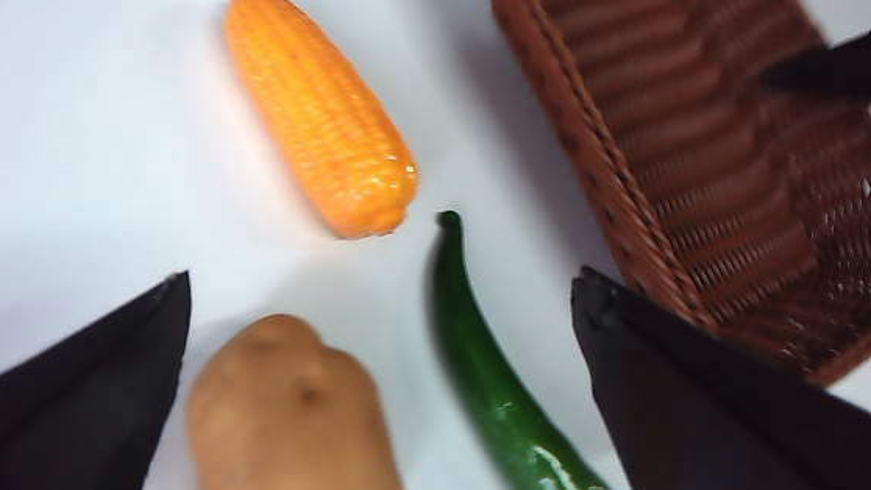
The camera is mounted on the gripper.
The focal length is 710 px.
| the potato located at x=286, y=423 forward separation from the jaw tips along the tool axis (m) | 0.060 |
| side shift to align with the corn located at x=348, y=158 (m; count left as positive) | 0.015 |
| the reddish-brown wicker basket located at x=643, y=8 left or right of hand | right |
| the reddish-brown wicker basket located at x=643, y=8 forward offset from the jaw tips along the tool axis (m) | 0.338 |
| fingertip advance needed to reach the corn located at x=348, y=158 (m) | 0.166 |
